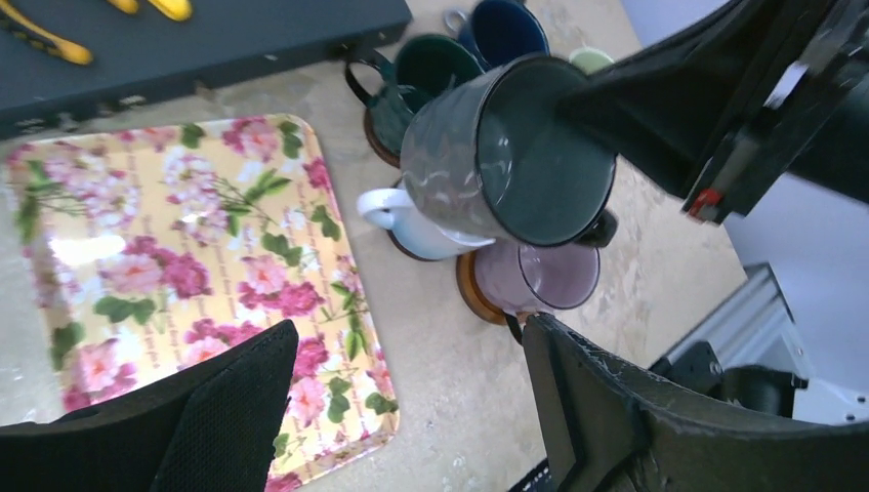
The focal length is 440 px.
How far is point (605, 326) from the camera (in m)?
0.513
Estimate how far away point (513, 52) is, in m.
0.451
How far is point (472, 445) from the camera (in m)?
0.419
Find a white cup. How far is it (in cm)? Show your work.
Position in the image: (384, 205)
Edges: (364, 192), (463, 252)
Size in pixels = sqrt((463 - 364)^2 + (252 - 192)^2) = 116 px
Actual size: about 9.5 cm
Distance = focal length * actual size / size in pixels = 440 * 9.5 / 116 = 36.0 cm
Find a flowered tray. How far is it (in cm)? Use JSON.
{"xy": [179, 217], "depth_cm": 34.4}
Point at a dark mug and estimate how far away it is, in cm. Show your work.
Position in the image: (436, 66)
Edges: (368, 111), (445, 36)
Size in pixels = sqrt((445 - 368)^2 + (111 - 36)^2) = 107 px
Actual size: about 9.7 cm
Distance = focal length * actual size / size in pixels = 440 * 9.7 / 107 = 39.9 cm
